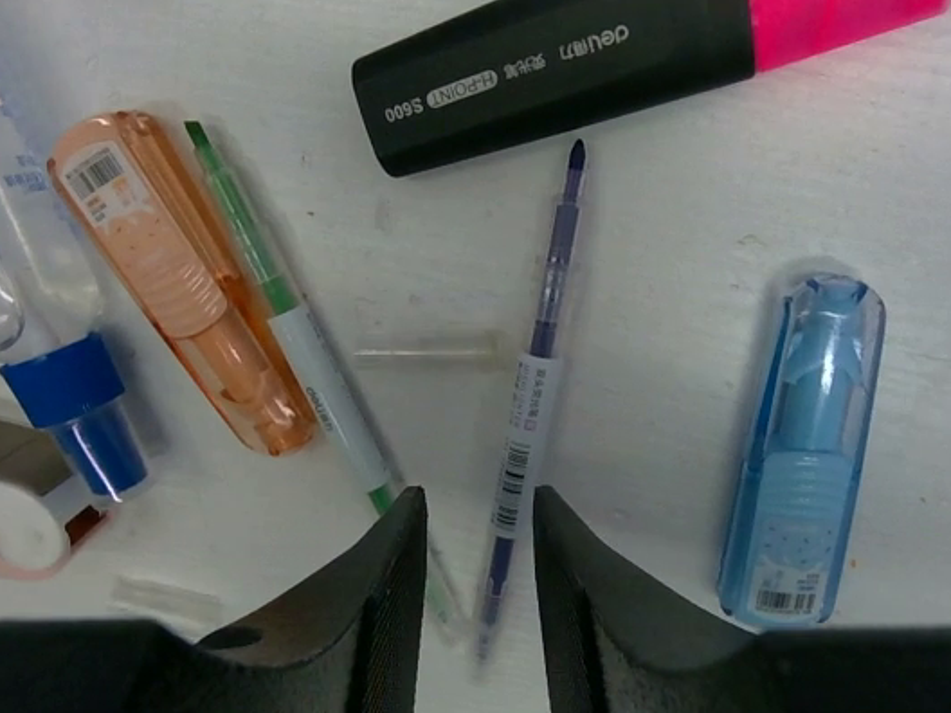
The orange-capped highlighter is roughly 2.5 centimetres across.
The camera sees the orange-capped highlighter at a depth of 14.8 centimetres.
